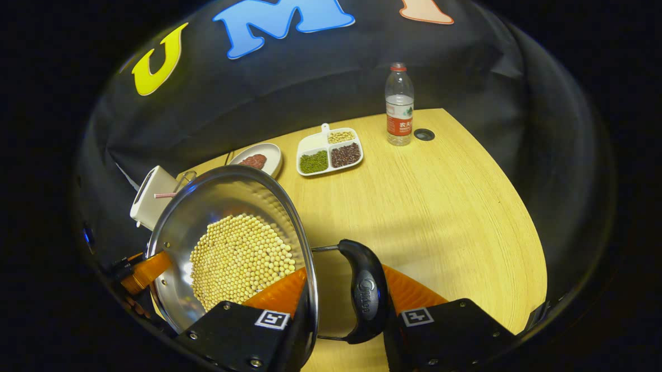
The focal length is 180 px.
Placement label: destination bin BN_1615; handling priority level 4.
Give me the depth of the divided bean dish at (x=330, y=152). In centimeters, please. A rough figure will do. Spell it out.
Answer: Forty-two centimetres.
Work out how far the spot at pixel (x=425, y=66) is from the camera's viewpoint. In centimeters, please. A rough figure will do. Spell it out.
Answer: Thirty-five centimetres.
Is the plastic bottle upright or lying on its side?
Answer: The plastic bottle is standing upright.
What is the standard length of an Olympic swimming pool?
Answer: 50 metres
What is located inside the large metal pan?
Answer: A large quantity of pale yellow, round beans is in the metal pan.
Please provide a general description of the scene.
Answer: A gripper with orange and black fingers is positioned at a light wooden table, close to a metal pan with a black handle. Dishes of small beans or grains and a plastic bottle with a red cap stand further back. Dark fabric with colourful letters surrounds the table.
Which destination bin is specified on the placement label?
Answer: BN_1615
